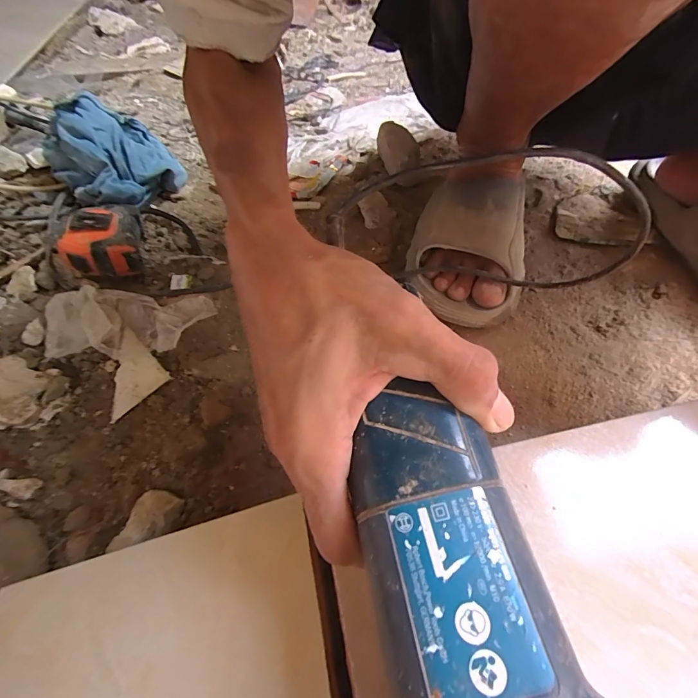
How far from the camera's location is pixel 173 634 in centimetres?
20.2

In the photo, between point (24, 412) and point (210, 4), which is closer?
point (210, 4)

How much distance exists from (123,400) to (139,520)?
106mm

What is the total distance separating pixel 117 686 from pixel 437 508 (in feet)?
0.673

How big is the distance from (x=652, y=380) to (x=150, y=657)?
42.5 cm

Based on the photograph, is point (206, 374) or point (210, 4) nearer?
point (210, 4)

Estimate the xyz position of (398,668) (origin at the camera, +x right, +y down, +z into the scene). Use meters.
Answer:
(0.016, 0.101, 0.118)

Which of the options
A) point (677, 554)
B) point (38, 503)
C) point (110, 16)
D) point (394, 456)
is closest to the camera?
point (394, 456)

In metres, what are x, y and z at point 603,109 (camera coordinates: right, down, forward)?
(0.237, -0.223, 0.349)

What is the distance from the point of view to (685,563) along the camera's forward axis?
0.189 m

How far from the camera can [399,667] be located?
0.386ft

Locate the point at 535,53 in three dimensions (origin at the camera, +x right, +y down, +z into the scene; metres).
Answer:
(0.103, -0.163, 0.206)

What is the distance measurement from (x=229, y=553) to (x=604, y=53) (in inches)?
13.02

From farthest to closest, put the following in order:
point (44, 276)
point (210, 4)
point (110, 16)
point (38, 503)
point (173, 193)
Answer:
1. point (110, 16)
2. point (173, 193)
3. point (44, 276)
4. point (38, 503)
5. point (210, 4)

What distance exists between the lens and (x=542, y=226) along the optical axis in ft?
1.576

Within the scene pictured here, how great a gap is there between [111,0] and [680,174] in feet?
5.128

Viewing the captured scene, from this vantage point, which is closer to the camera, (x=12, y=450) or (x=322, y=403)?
(x=322, y=403)

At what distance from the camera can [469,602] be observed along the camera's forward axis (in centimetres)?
11.7

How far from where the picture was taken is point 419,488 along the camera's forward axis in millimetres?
136

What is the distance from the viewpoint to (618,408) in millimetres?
325

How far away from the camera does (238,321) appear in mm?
406

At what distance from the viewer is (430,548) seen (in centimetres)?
12.6

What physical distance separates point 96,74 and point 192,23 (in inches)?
32.51
